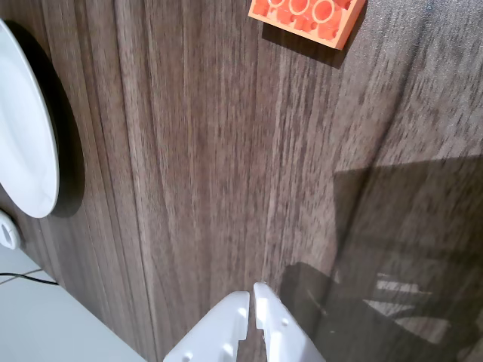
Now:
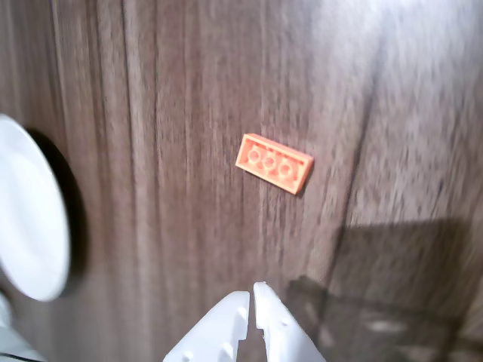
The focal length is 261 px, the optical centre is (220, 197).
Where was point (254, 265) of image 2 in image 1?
[268, 168]
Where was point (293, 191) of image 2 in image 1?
[333, 47]
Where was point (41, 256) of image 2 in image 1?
[33, 173]
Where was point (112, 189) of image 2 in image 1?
[97, 87]
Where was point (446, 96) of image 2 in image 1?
out of view
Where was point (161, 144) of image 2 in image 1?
[151, 12]
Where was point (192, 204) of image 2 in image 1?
[191, 96]
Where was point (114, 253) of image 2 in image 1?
[106, 167]
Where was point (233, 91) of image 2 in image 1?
out of view
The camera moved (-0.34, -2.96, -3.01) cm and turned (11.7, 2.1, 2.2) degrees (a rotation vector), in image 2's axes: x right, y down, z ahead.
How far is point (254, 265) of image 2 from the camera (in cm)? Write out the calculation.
In image 1: (268, 168)
Lens distortion: small
Corrected for the turn = (268, 168) rotated by (-11.7, -2.1, -2.2) degrees = (258, 220)
Parallax in y = 220 - 265 = -45 px
Pixels from centre = 220 - 197 = 23 px
Depth = (focal length × move down - pixels from centre × move ahead) / parallax = (261 × (-2.96) - 23 × (-3.01)) / (-45) = (-772.56 - (-69.23)) / (-45) = -703.33 / (-45) = 15.6 cm
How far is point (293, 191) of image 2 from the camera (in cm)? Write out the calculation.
In image 1: (333, 47)
Lens distortion: small
Corrected for the turn = (333, 47) rotated by (-11.7, -2.1, -2.2) degrees = (308, 109)
Parallax in y = 109 - 191 = -82 px
Pixels from centre = 109 - 197 = -88 px
Depth = (focal length × move down - pixels from centre × move ahead) / parallax = (261 × (-2.96) - (-88) × (-3.01)) / (-82) = (-772.56 - 264.88) / (-82) = -1037.44 / (-82) = 12.7 cm
